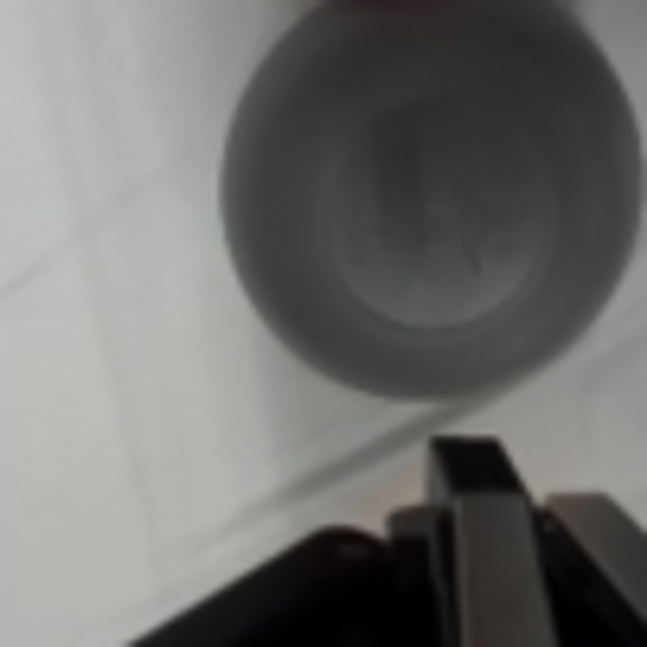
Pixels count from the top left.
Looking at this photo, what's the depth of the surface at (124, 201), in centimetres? Approximately 34.3 cm.
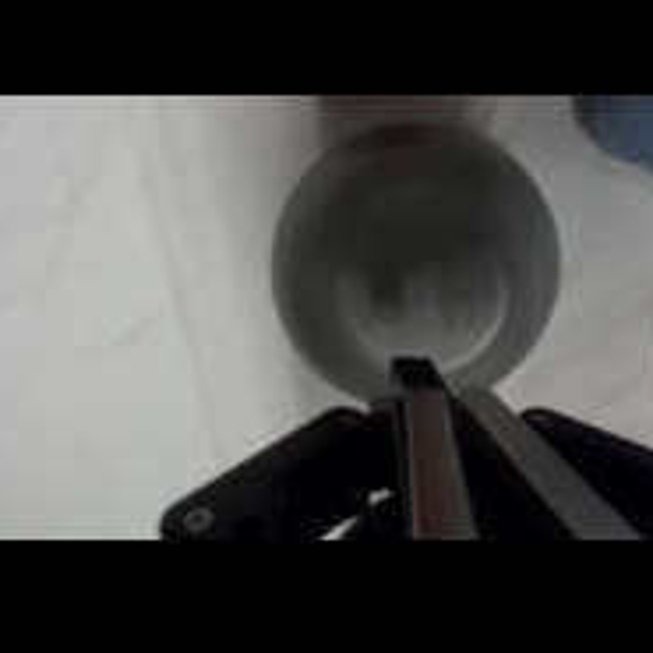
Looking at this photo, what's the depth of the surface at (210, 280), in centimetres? Approximately 28.0 cm.
